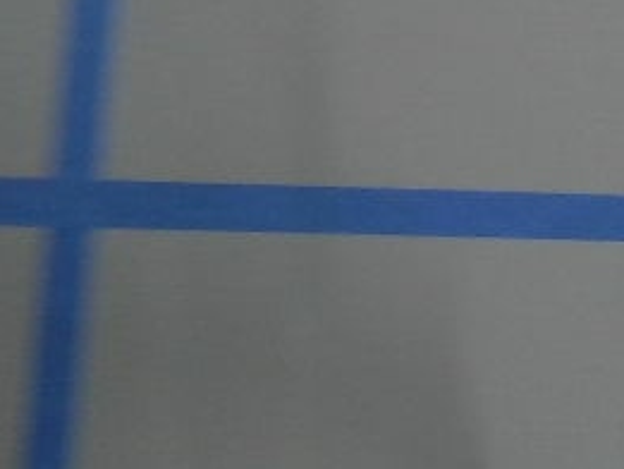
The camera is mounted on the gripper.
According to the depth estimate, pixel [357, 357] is 9 inches from the camera.
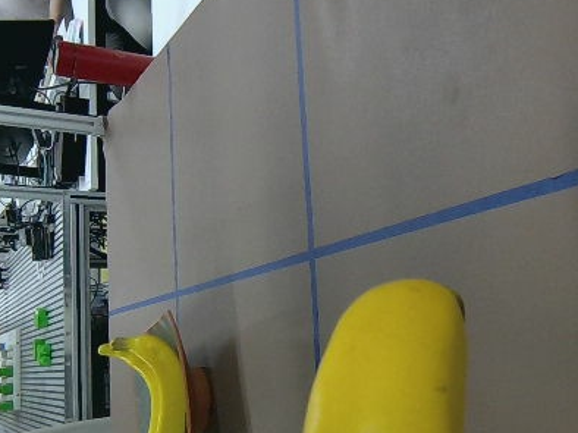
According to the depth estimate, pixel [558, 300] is 16 inches from the camera.
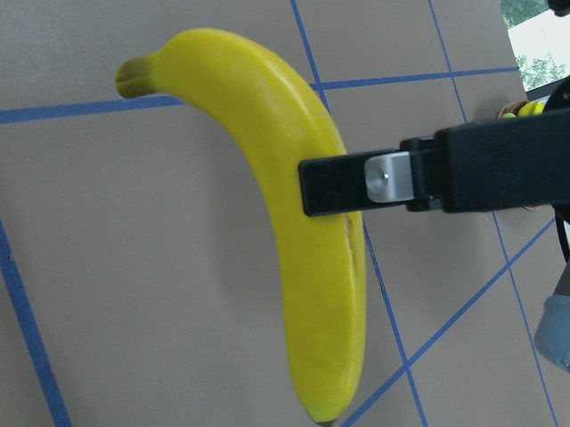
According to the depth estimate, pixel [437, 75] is 31 inches from the camera.
